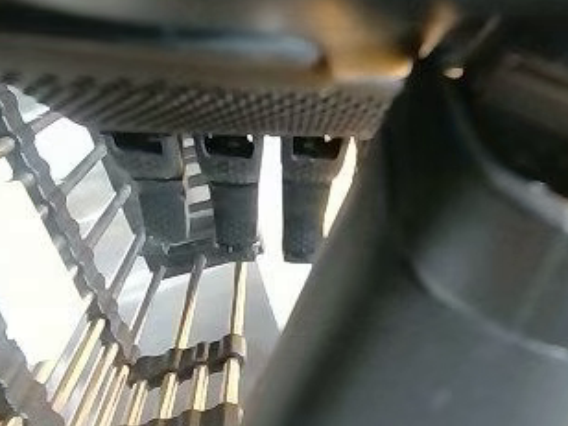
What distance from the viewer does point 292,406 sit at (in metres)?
0.060

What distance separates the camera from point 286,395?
61mm

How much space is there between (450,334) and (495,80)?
0.95 inches

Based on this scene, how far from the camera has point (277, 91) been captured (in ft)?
0.223

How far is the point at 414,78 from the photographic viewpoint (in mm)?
58

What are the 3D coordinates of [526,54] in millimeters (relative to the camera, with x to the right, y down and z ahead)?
(22, -14, 54)

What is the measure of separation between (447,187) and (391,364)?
0.018 meters

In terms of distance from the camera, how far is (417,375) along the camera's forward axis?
53 millimetres

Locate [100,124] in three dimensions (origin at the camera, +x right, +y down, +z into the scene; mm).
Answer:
(-28, -13, 89)

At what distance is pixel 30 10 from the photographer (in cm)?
5.4

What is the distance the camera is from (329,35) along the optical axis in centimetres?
5.7

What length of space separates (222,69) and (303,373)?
3.3 cm

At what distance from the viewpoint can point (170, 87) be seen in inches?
3.00

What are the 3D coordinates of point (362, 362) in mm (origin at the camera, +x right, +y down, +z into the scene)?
(8, 15, 55)

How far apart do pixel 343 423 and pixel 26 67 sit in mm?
50

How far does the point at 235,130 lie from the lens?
0.312ft
